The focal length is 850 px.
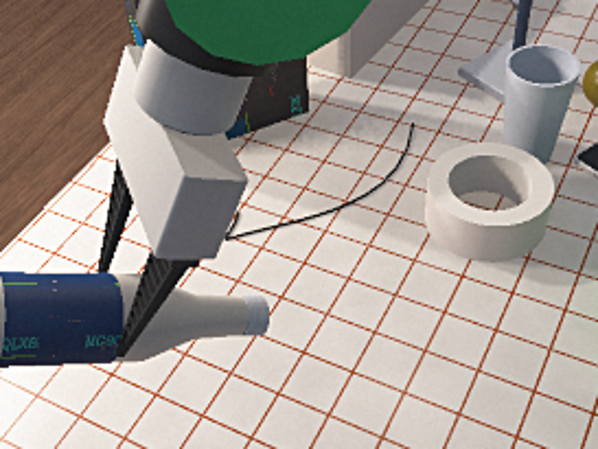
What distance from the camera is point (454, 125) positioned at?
938 millimetres

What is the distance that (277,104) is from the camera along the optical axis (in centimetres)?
93.8

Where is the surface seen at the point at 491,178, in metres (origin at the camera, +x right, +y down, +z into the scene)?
(0.188, -0.045, 0.850)

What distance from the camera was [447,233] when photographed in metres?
0.797

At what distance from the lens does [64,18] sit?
2432 millimetres

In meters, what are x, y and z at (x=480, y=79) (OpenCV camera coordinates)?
(0.203, -0.163, 0.971)

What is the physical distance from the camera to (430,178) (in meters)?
0.811

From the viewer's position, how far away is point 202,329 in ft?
1.931

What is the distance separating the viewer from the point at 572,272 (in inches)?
30.91

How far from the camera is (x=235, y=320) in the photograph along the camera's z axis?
60.1 cm

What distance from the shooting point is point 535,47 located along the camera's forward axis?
0.846 metres
